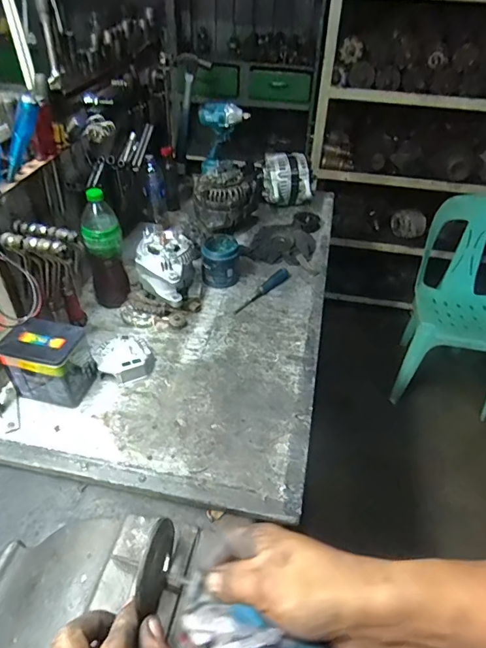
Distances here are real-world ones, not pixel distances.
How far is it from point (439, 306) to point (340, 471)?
0.896 metres

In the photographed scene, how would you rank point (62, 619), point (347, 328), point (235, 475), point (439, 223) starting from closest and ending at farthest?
point (62, 619)
point (235, 475)
point (439, 223)
point (347, 328)

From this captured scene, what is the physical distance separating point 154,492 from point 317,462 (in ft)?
5.095

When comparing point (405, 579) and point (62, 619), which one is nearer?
point (405, 579)

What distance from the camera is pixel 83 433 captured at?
0.767 meters

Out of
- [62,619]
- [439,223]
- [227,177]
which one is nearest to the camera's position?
[62,619]

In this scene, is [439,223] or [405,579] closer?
[405,579]

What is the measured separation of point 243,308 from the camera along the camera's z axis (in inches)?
40.67

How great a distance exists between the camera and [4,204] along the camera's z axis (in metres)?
0.732

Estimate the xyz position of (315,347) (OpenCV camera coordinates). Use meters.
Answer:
(0.159, 0.051, 0.948)

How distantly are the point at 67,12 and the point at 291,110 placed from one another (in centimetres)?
107.3

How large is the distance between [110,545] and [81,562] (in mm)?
28

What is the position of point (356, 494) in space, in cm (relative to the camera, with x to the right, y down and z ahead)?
(53.6, 80.3, 203.7)

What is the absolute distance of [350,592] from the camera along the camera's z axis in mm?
287

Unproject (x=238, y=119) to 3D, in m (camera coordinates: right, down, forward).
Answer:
(-0.014, -0.580, 1.231)

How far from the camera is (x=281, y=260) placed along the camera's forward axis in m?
1.187

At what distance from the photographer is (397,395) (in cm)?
200.5

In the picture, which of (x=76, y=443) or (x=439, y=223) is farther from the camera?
(x=439, y=223)

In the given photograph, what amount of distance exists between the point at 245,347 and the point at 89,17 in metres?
1.841

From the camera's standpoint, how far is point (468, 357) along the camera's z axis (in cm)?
178.3

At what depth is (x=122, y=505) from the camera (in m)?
0.714

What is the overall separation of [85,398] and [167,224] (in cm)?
68.7

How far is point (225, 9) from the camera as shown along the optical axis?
192.5 cm
